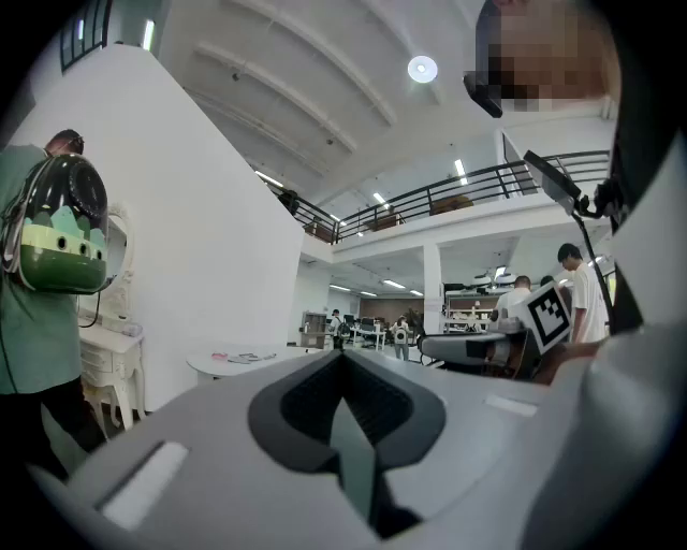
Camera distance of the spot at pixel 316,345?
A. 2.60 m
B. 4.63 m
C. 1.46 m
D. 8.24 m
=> B
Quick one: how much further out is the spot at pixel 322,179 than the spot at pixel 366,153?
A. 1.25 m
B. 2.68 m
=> A
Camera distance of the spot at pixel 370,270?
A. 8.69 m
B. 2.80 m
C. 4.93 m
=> C
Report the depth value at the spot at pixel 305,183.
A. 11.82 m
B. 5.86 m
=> B
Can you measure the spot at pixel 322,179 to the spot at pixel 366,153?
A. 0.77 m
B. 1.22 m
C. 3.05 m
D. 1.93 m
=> D
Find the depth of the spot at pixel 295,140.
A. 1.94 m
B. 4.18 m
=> B
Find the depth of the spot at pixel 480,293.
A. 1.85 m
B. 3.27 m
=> A
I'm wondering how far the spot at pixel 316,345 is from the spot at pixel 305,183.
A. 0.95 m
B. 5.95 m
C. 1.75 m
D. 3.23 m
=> B
